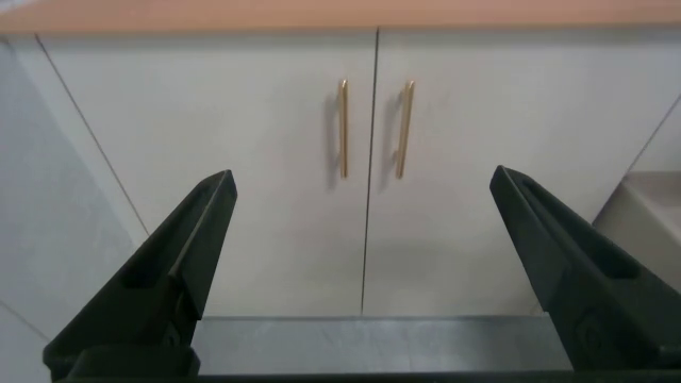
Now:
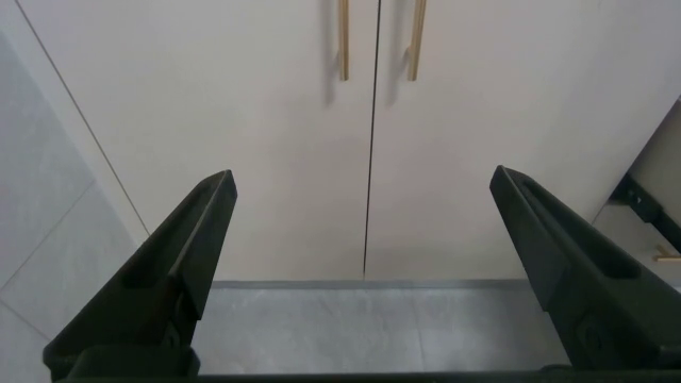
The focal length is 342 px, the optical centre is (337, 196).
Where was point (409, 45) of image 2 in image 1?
[396, 149]
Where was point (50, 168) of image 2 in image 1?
[100, 239]
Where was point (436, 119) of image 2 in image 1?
[421, 199]
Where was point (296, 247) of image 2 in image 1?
[302, 290]
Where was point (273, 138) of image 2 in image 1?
[285, 212]
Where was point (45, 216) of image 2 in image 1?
[96, 280]
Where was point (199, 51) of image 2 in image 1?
[226, 153]
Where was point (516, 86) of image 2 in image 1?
[487, 176]
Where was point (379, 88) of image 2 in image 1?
[373, 178]
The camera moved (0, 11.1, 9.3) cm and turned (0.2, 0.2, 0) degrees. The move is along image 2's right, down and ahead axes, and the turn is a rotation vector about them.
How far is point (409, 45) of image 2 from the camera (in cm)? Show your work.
Match in image 1: (396, 149)
Lens distortion: small
Without the rotation = (396, 149) rotated by (-0.2, -0.2, 0) degrees = (395, 150)
Disparity in y = 150 − 45 = 105 px
Pixels from centre = 150 − 196 = -46 px
Depth = (focal length × move down − pixels from centre × move ahead) / disparity = (342 × 11.1 − (-46) × 9.3) / 105 = (3796.2 − (-427.8)) / 105 = 4224 / 105 = 40.2 cm
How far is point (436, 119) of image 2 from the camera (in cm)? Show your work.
Match in image 1: (421, 199)
Lens distortion: small
Without the rotation = (421, 199) rotated by (-0.2, -0.2, 0) degrees = (420, 200)
Disparity in y = 200 − 119 = 81 px
Pixels from centre = 200 − 196 = 4 px
Depth = (focal length × move down − pixels from centre × move ahead) / disparity = (342 × 11.1 − 4 × 9.3) / 81 = (3796.2 − 37.2) / 81 = 3759 / 81 = 46.4 cm
